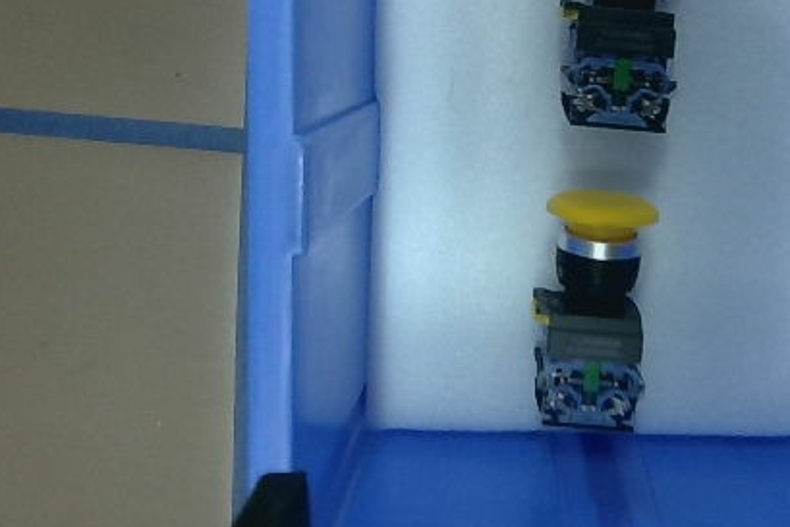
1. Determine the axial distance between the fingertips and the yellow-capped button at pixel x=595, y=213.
138 millimetres
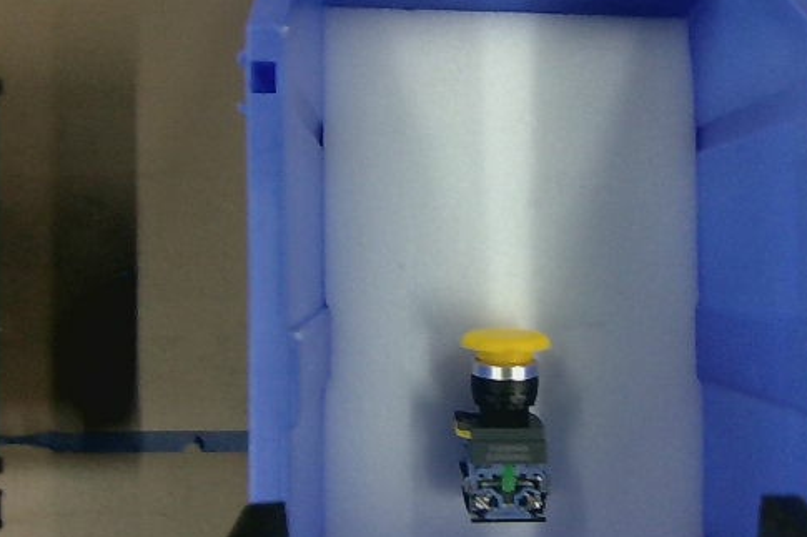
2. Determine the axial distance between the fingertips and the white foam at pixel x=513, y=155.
209 millimetres
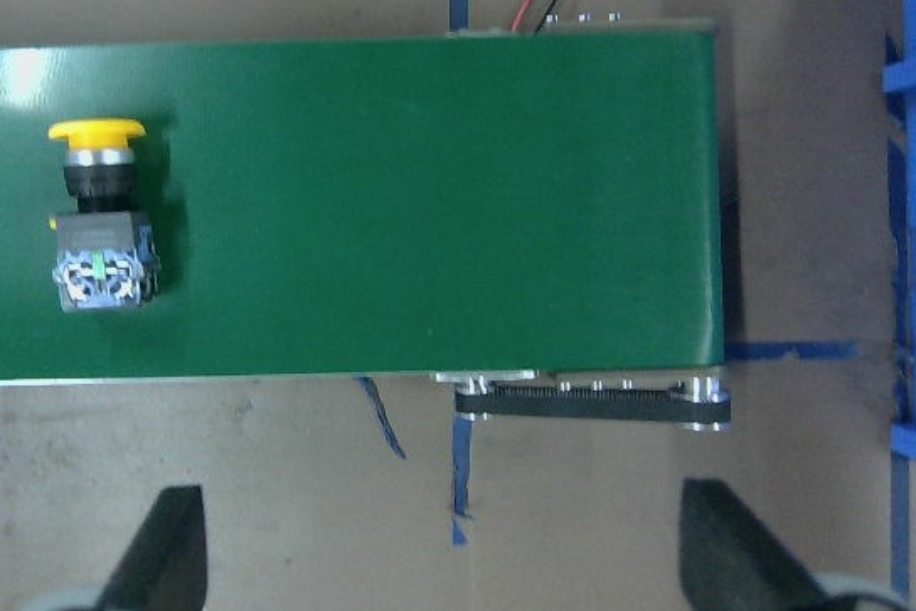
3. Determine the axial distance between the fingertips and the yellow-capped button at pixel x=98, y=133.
190 millimetres
